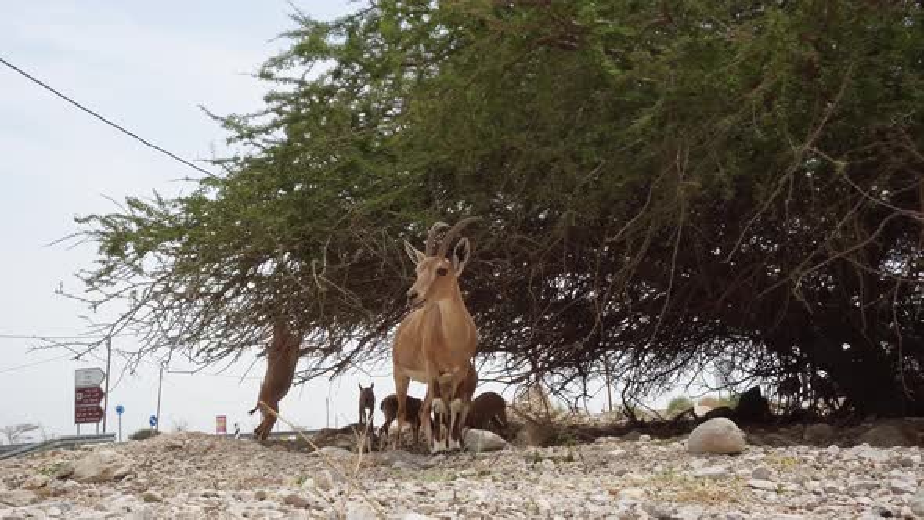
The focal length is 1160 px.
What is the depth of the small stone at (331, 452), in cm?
826.6
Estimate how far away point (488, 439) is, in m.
8.312
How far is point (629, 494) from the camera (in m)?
5.516
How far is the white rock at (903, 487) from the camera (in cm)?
551.2
